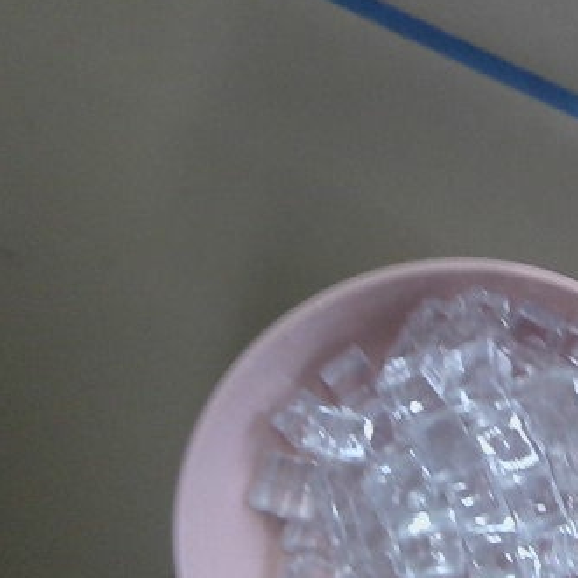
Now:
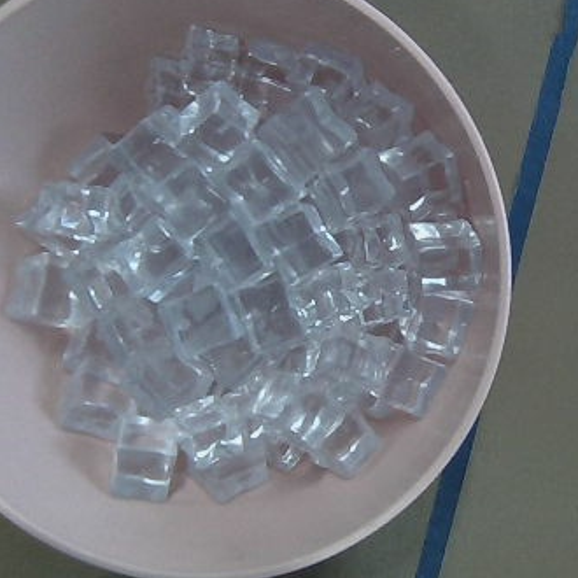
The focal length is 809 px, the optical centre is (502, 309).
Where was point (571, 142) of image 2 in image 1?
out of view
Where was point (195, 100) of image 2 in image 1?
[462, 346]
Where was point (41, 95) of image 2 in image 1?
[330, 327]
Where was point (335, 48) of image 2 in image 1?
out of view
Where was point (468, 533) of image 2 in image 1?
out of view
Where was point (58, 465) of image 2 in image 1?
out of view
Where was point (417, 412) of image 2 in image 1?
out of view
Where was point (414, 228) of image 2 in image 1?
out of view
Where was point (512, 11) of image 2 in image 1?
out of view
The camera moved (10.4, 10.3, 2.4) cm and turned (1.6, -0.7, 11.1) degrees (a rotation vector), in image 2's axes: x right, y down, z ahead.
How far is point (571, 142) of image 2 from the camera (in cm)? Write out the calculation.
In image 1: out of view, so can't triangulate
Depth: about 34.7 cm
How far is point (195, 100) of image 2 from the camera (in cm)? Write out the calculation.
In image 1: (462, 346)
Lens distortion: small
With the camera's turn undone = (462, 346) rotated by (-1.6, 0.7, -11.1) degrees = (482, 375)
Parallax in x = 482 - 195 = 287 px
Pixels from centre = 482 - 502 = -20 px
Depth = (focal length * move right - pixels from centre * move ahead) / parallax = (809 * 10.4 - (-20) * 2.4) / 287 = (8413.6 - (-48)) / 287 = 8461.6 / 287 = 29.5 cm
